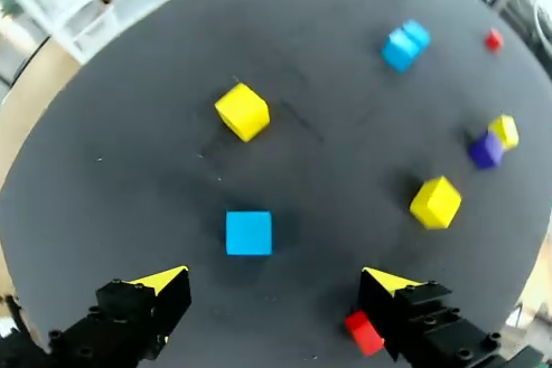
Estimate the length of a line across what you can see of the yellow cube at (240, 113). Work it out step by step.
Physical size ≈ 3.4 cm
Edges: (228, 126), (258, 96)
Size in the image = √((258 − 228)² + (126 − 96)²) = 42 px
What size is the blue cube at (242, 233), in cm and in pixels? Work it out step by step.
Physical size ≈ 3.0 cm
Edges: (226, 233), (271, 233)
Size in the image = 271 − 226 = 45 px
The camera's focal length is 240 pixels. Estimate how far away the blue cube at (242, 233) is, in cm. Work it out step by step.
Distance = focal length × physical size ÷ size in the image = 240 × 3.0 ÷ 45 = 16.0 cm
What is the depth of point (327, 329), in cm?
16.6
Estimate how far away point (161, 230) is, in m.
0.18
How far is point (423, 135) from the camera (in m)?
0.20
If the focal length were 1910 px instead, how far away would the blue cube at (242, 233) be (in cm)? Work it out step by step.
Distance = focal length × physical size ÷ size in the image = 1910 × 3.0 ÷ 45 = 127.3 cm
